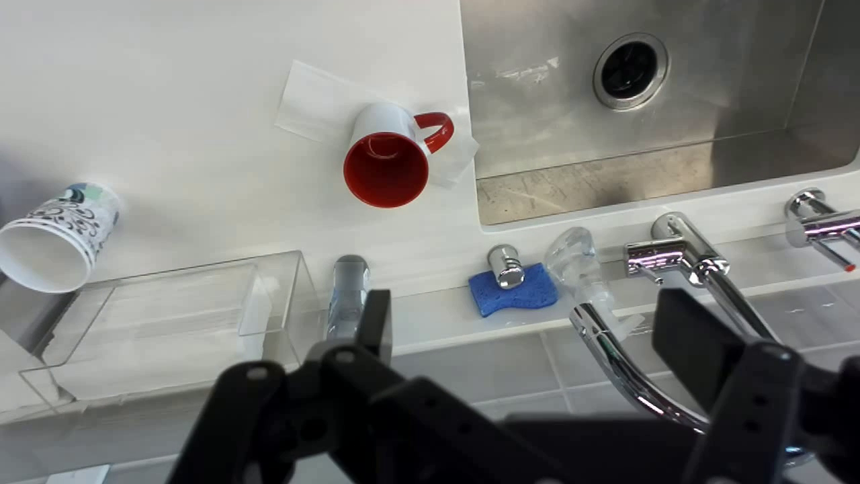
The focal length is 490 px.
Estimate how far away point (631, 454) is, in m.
0.087
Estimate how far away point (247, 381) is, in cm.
10.4
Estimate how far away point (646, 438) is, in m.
0.091
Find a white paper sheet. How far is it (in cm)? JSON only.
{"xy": [312, 100], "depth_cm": 56.7}
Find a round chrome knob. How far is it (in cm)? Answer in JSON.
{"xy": [505, 265], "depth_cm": 68.8}
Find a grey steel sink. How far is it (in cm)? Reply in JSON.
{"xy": [558, 128], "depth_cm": 82.8}
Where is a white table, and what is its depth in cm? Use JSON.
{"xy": [182, 88], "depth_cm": 54.4}
